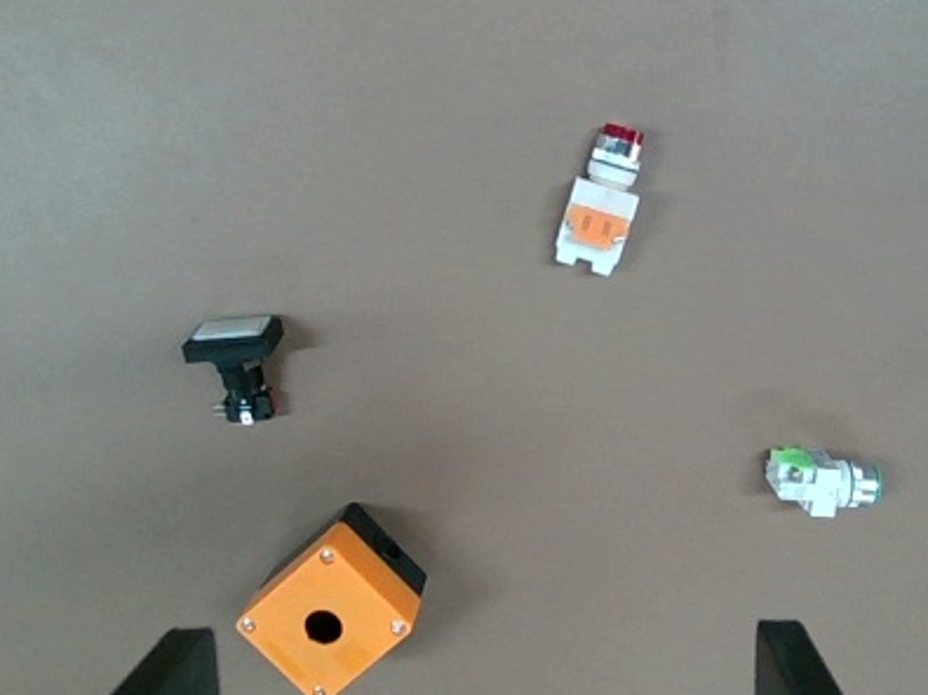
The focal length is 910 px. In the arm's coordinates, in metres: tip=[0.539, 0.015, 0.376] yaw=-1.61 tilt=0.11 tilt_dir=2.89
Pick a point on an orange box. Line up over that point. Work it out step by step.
Orange box: pixel (341, 602)
Where the gripper would land: (547, 279)
Error right in the image ≈ -0.117 m
Error up in the image ≈ -0.171 m
Image right, in the arm's axes = (cos(yaw), sin(yaw)) = (cos(-1.61), sin(-1.61)) = (-0.039, -0.999)
Image up, in the arm's axes = (-sin(yaw), cos(yaw)) = (0.999, -0.039)
Move = error right · image right + error up · image up = -0.117 · (-0.039, -0.999) + (-0.171) · (0.999, -0.039) = (-0.166, 0.124) m
Target = tip + move = (0.539, 0.015) + (-0.166, 0.124) = (0.373, 0.139) m
Length of the move = √((-0.166)² + 0.124²) = 0.207 m
Lined up already (within 0.02 m)? 0.207 ≥ 0.02, so no
